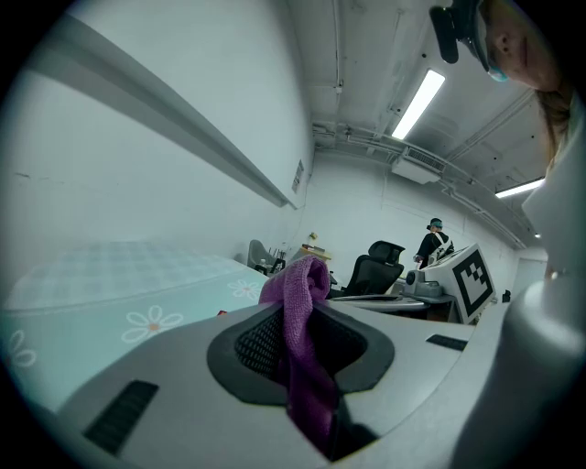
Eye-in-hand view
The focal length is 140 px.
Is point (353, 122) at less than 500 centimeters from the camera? yes
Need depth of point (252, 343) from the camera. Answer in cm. Looks like 6.1 centimeters.
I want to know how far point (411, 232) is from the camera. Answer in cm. That's 248.0 centimeters.
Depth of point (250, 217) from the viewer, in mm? Its depth is about 1562 millimeters.
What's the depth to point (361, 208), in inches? Approximately 107.3 inches.
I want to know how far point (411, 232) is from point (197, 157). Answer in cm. I'd say 365.9 centimeters.
